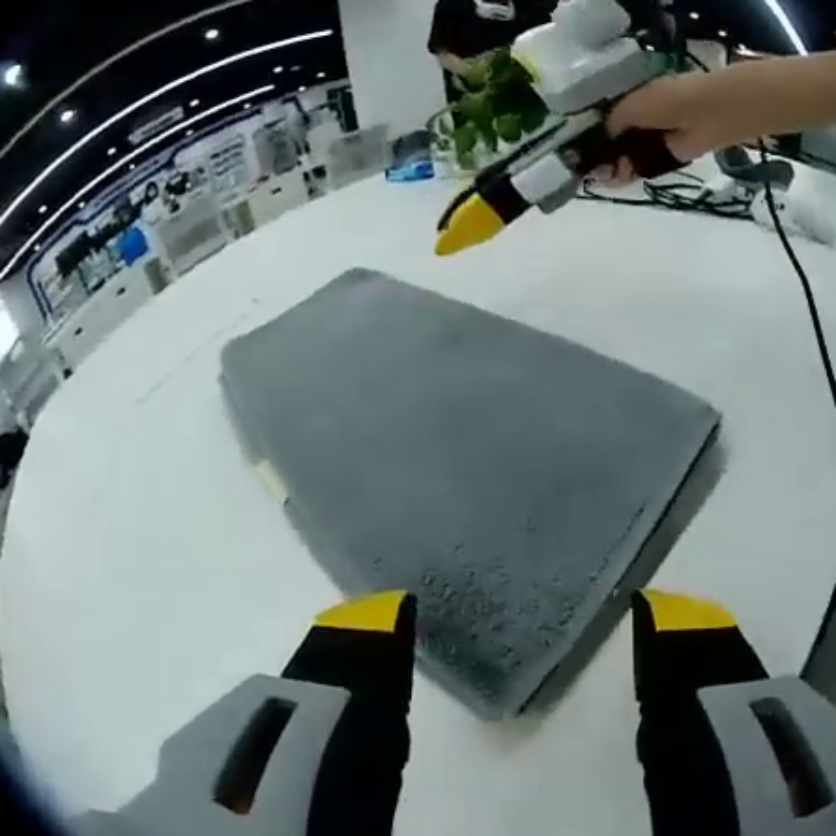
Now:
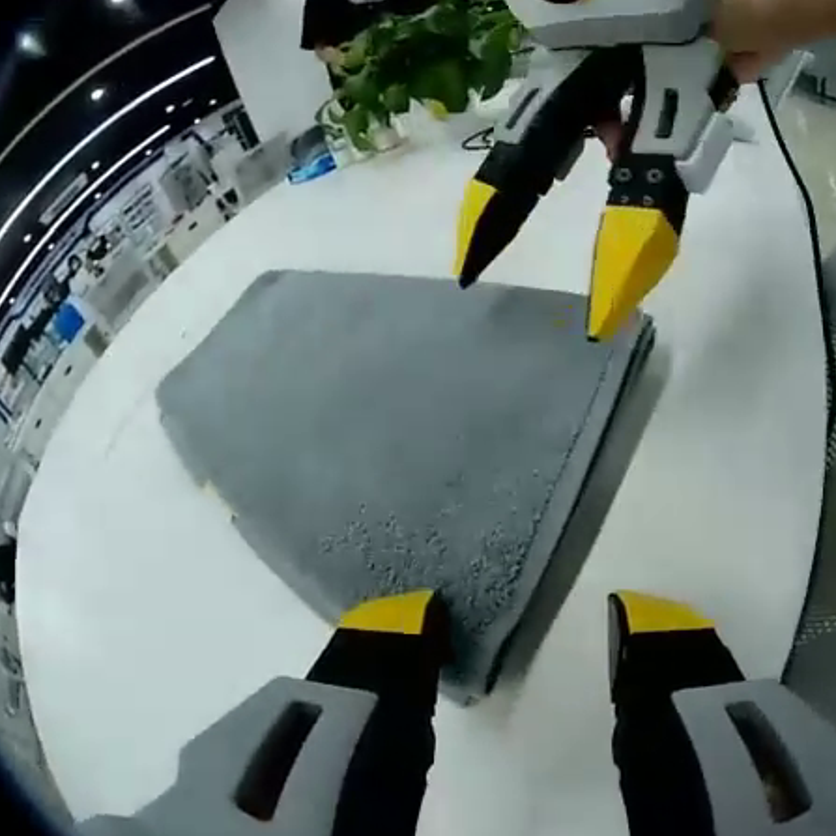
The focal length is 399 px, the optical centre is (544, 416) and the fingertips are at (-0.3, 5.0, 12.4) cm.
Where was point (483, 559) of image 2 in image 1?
[541, 599]
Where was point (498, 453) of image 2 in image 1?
[567, 512]
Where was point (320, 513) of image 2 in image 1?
[378, 519]
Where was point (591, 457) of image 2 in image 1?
[648, 534]
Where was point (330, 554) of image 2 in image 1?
[383, 562]
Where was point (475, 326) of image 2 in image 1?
[559, 381]
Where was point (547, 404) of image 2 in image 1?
[615, 475]
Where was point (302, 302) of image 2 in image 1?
[389, 308]
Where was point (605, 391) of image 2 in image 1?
[670, 478]
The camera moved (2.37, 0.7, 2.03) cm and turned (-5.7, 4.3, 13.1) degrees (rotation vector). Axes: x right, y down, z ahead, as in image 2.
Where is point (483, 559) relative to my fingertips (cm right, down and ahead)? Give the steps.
Same point in image 1: (541, 599)
Lens distortion: too large to triangulate
Estimated depth ~ 12.6 cm
Right of the camera ~ -2.0 cm
Down from the camera ~ 4.8 cm
From the fingertips = (right, down, depth) - fingertips = (-2.0, 4.8, 12.6) - (-0.3, 5.0, 12.4) = (-1.7, -0.2, 0.2) cm
Between the fingers? yes
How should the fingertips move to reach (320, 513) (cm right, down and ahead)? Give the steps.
Same point in image 1: (378, 519)
Lens distortion: too large to triangulate
Estimated depth ~ 14.5 cm
Right of the camera ~ -9.4 cm
Down from the camera ~ 4.1 cm
From the fingertips = (right, down, depth) - fingertips = (-9.4, 4.1, 14.5) - (-0.3, 5.0, 12.4) = (-9.1, -0.9, 2.1) cm
Between the fingers? no
